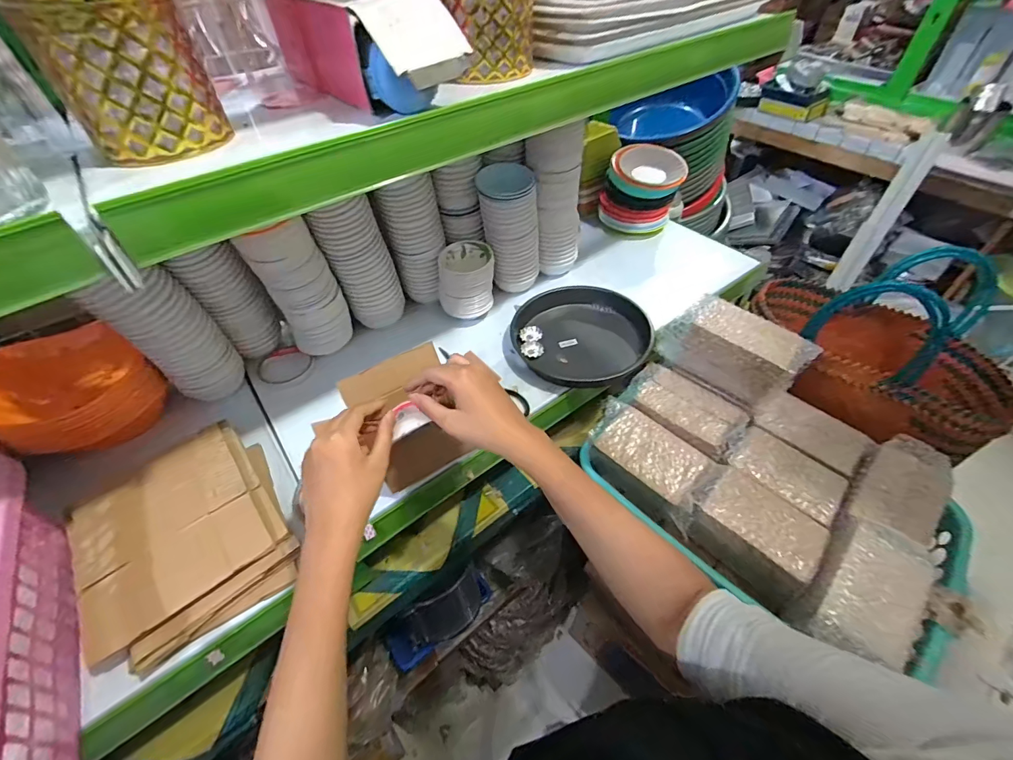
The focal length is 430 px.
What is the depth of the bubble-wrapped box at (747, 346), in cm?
63.4
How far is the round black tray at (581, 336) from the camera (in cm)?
68.8
